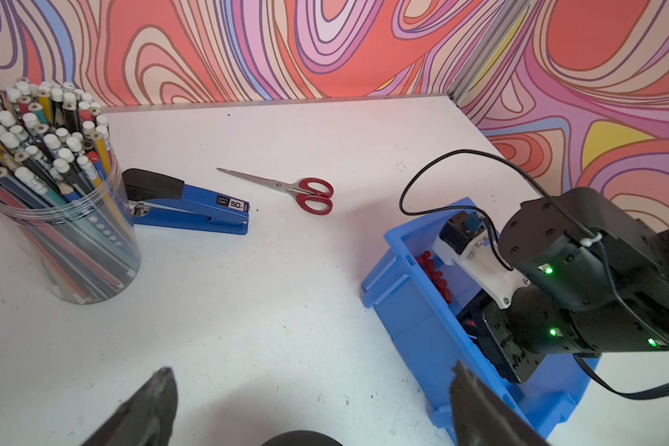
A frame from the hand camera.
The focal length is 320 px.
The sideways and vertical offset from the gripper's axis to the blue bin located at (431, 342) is 0.130 m right and 0.184 m down.
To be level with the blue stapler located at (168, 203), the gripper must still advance 0.266 m.
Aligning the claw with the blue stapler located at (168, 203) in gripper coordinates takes 0.163 m left and 0.073 m down.
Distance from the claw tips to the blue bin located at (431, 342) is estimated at 0.286 m.
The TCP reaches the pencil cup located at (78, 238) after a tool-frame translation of 0.182 m left, 0.044 m down and 0.148 m forward.
